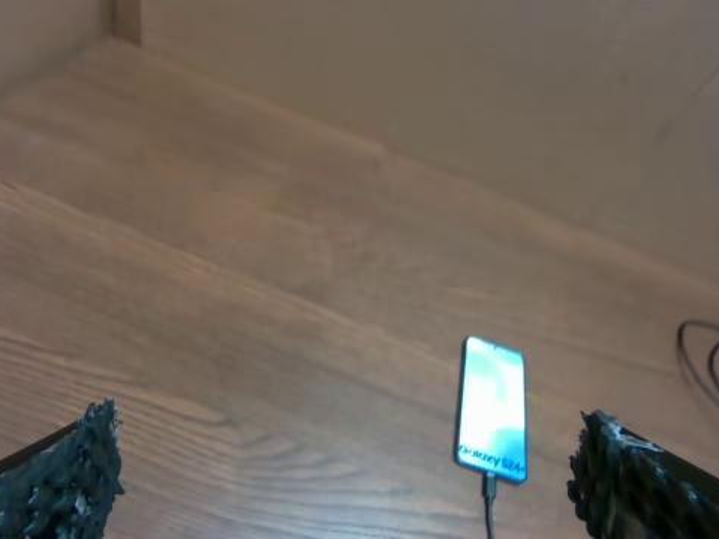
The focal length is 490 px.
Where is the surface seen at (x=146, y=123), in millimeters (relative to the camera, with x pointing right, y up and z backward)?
(-302, 207, -682)

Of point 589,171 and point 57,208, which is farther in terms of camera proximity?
point 589,171

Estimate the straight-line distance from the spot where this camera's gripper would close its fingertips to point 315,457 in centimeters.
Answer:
37.8

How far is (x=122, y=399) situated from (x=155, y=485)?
84 mm

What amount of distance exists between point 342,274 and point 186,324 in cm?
19.5

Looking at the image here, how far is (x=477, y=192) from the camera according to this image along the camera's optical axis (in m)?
0.81

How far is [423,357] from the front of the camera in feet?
1.82

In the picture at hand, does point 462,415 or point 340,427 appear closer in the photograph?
point 340,427

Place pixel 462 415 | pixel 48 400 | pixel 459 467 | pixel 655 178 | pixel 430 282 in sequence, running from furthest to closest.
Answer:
pixel 655 178, pixel 430 282, pixel 462 415, pixel 459 467, pixel 48 400

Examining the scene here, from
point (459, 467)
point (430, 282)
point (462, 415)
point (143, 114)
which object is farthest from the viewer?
point (143, 114)

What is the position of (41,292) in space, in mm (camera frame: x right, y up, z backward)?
(-313, -23, -471)

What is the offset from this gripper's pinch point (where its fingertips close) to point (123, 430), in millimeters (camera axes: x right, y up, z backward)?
(-200, -104, -317)

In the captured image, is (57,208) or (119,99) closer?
(57,208)

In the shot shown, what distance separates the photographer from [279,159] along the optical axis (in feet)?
2.34

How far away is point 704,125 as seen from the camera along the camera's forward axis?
0.69 metres

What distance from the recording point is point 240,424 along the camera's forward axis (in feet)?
1.46

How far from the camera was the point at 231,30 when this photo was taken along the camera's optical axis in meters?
0.76

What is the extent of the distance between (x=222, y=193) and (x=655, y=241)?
70.9cm

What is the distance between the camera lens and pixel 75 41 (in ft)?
2.43

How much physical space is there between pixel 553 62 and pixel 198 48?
551mm

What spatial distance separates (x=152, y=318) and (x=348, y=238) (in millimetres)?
267

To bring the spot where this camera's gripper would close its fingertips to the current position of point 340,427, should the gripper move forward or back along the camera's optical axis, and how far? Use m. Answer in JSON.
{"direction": "forward", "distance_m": 0.375}

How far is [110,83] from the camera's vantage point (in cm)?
71.9

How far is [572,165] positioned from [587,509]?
0.77m

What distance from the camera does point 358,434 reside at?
1.545ft

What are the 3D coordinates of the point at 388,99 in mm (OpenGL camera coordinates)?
(46, 269, -772)

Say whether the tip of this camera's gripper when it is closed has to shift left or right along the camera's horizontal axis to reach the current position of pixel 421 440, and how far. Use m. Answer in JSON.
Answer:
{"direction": "right", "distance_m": 0.064}
